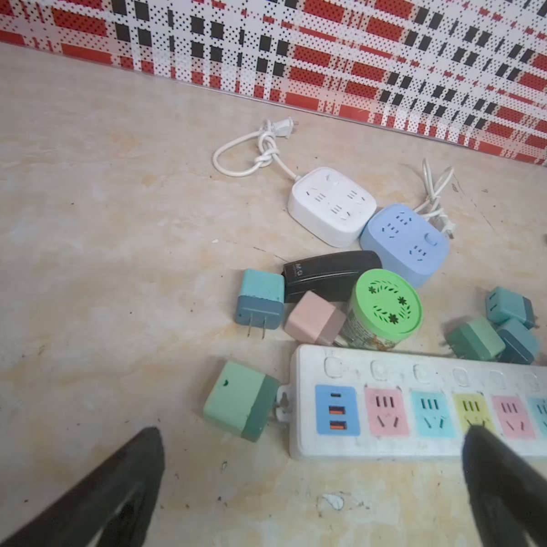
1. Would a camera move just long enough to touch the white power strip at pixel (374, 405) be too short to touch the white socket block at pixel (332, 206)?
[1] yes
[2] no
1
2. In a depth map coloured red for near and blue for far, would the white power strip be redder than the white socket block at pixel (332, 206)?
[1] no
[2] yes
2
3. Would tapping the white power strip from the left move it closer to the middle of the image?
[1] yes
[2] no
2
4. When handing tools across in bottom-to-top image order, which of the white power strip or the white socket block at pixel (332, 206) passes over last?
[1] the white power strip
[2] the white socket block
2
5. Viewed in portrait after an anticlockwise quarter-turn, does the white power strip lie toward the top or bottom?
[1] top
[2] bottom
1
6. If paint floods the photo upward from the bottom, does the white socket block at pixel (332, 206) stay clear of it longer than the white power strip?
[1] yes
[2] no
1
